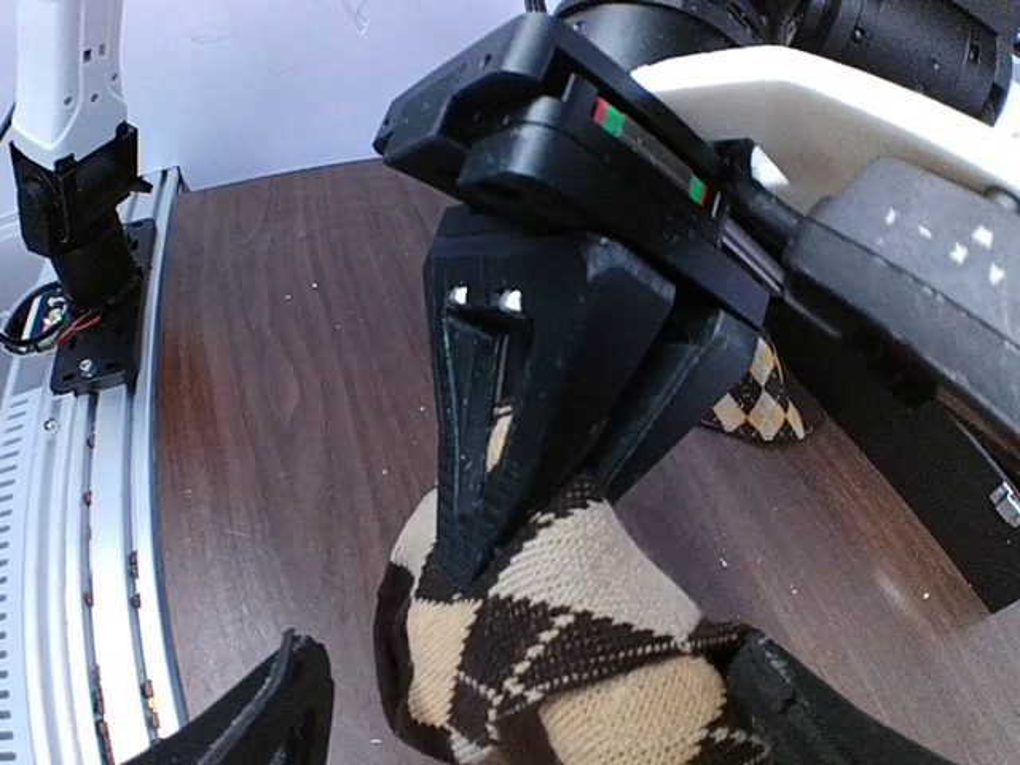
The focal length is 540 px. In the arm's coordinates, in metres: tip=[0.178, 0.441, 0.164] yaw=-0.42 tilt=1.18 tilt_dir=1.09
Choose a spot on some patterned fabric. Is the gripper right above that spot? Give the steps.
Patterned fabric: pixel (576, 636)
Going straight down, the gripper lands at: (526, 667)
Error right in the image ~ 0.005 m
Error up in the image ~ 0.000 m
Image right, in the arm's axes = (cos(yaw), sin(yaw)) = (cos(-0.42), sin(-0.42)) = (0.913, -0.408)
Image up, in the arm's axes = (-sin(yaw), cos(yaw)) = (0.408, 0.913)
Move = error right * image right + error up * image up = 0.005 * (0.913, -0.408) + 0.000 * (0.408, 0.913) = (0.005, -0.002) m
Goal = tip + move = (0.178, 0.441) + (0.005, -0.002) = (0.183, 0.439) m
Length of the move = sqrt(0.005**2 + (-0.002)**2) = 0.005 m
Lined up (within 0.02 m)? 0.005 < 0.02, so yes
